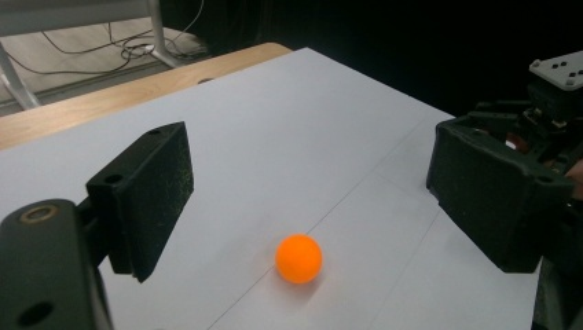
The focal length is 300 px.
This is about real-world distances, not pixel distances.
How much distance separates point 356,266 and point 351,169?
0.14 m

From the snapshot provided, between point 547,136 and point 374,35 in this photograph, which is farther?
point 374,35

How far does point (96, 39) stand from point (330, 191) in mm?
2429

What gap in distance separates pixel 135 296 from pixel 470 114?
400 mm

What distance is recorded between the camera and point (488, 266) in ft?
1.00

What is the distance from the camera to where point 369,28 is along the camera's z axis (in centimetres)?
127.0

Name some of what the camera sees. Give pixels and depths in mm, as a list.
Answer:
- ball (299, 259): 239 mm

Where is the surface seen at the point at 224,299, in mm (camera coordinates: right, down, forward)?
(-54, 108, 241)

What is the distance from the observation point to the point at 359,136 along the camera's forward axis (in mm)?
446

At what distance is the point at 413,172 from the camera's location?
0.40 m

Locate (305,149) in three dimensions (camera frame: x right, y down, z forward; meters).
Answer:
(0.019, -0.022, 0.403)

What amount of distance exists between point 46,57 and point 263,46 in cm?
184.6

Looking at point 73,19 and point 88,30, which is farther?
point 88,30

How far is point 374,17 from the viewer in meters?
1.23

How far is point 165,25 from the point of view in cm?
195.9

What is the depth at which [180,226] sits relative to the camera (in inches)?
11.19

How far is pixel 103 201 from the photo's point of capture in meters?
0.07

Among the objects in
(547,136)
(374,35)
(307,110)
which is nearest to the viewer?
(547,136)
